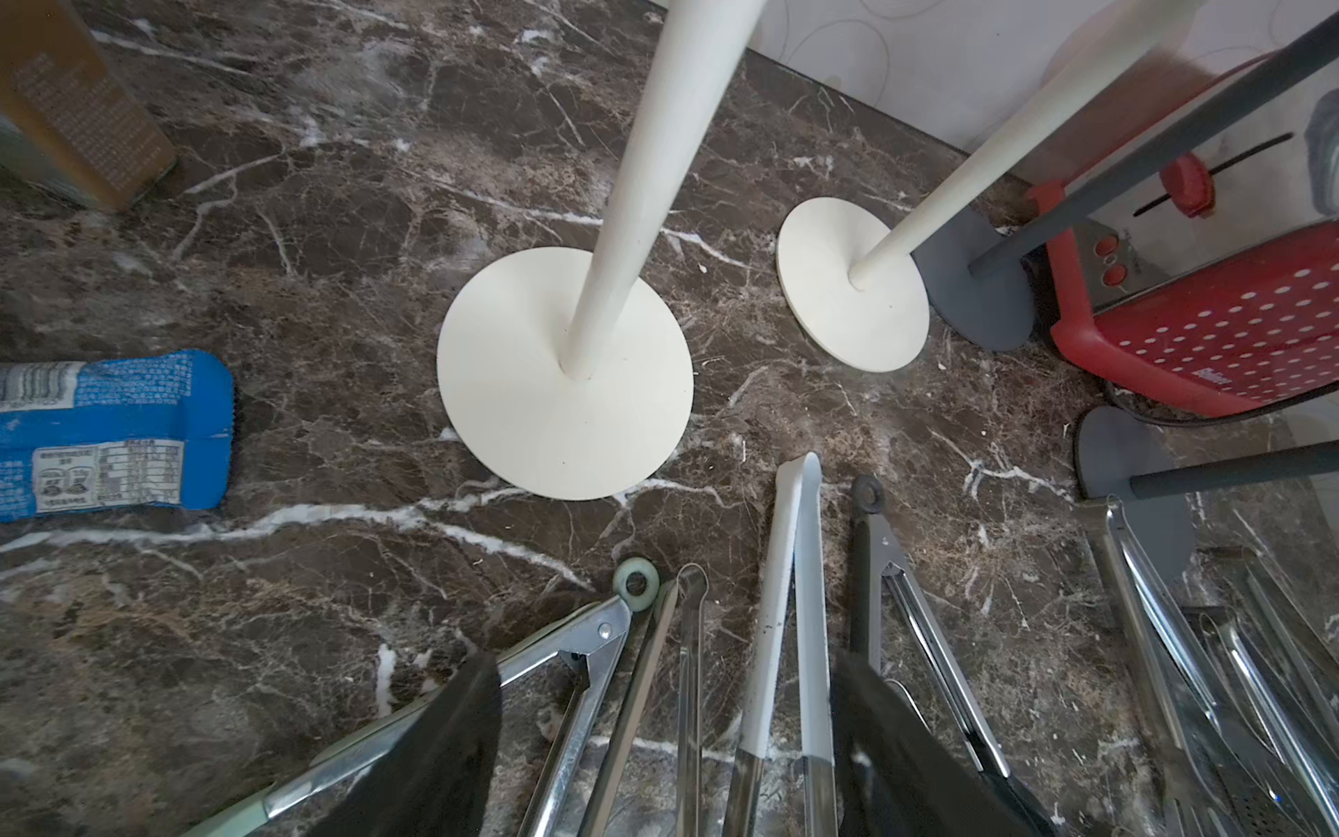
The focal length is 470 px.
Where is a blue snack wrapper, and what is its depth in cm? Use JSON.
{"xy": [114, 431], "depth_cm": 17.6}
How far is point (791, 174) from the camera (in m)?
0.37
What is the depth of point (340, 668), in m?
0.19
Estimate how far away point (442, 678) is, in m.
0.20
